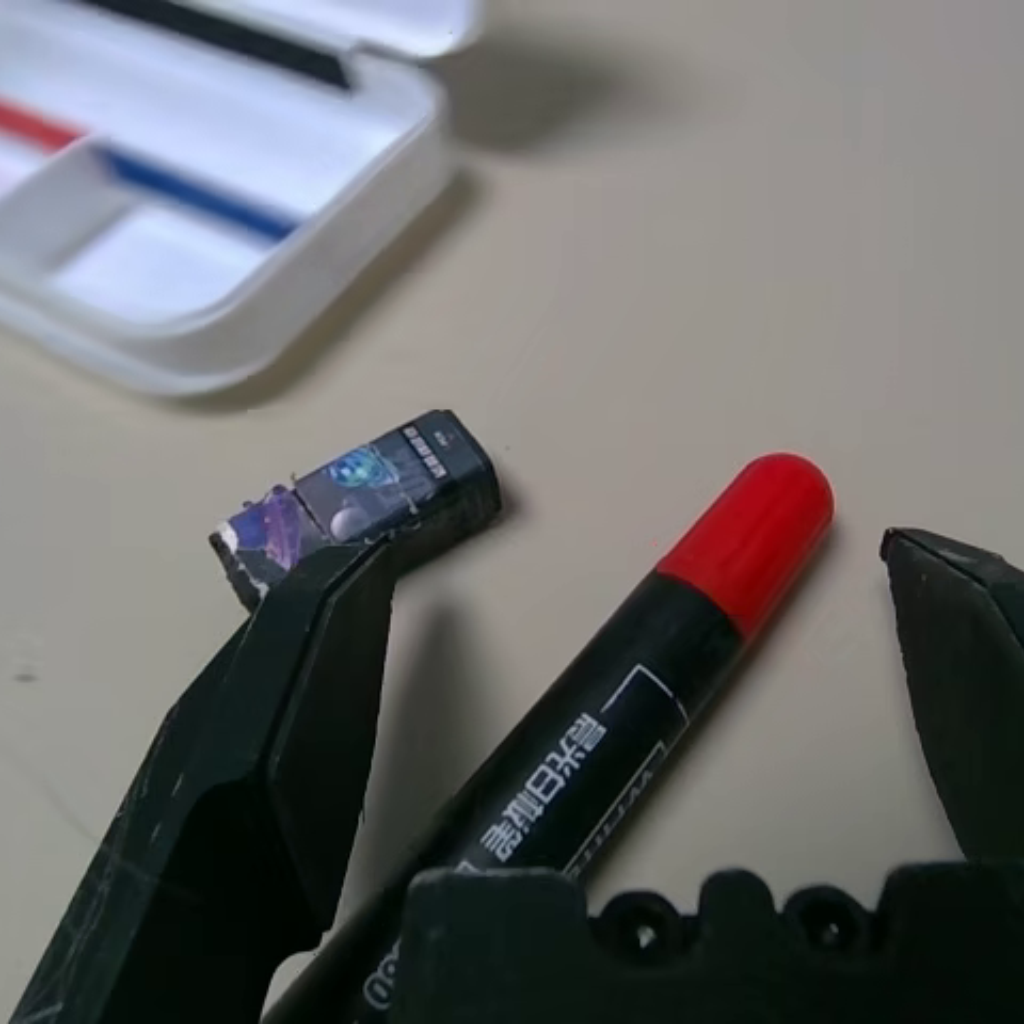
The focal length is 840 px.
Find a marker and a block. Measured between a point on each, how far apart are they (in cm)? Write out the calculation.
Marker: at (747, 536), depth: about 12.2 cm
Block: at (355, 496), depth: about 12.7 cm
Difference in the image plane: about 5.9 cm
Depth difference = 12.7 - 12.2 = 0.5 cm
Straight-line distance = sqrt(difference in the image plane^2 + depth difference^2) = sqrt(5.9^2 + 0.5^2) = 5.9 cm
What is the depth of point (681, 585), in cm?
11.6
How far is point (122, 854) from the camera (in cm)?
6.5
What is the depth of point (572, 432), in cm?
14.6
